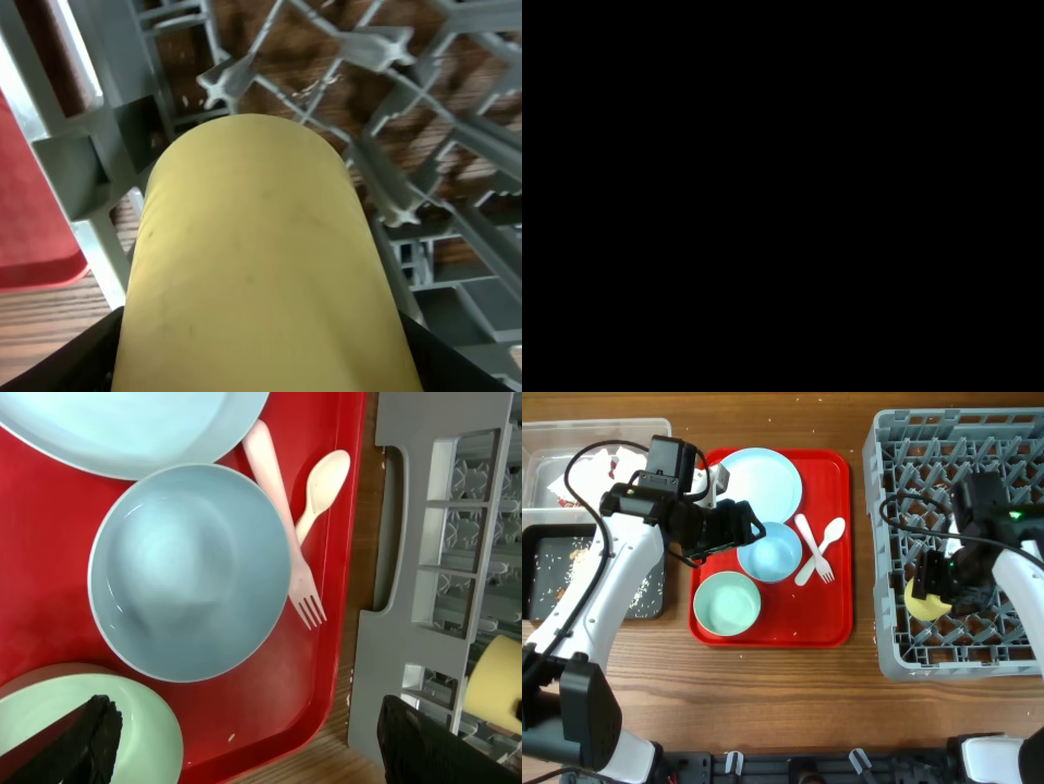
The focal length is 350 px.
- the pale blue bowl seen at column 191, row 571 separation from fingertips: 0.152 meters
